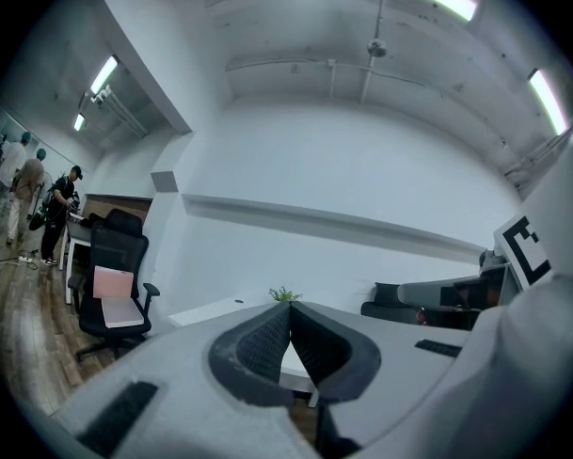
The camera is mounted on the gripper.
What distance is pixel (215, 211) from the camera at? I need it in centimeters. 123.6 centimeters
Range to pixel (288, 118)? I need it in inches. 51.3 inches
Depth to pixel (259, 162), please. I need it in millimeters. 1146 millimeters
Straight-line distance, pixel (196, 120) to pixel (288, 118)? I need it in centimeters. 100.8 centimeters
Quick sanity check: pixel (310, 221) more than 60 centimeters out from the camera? yes
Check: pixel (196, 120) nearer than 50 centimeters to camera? no
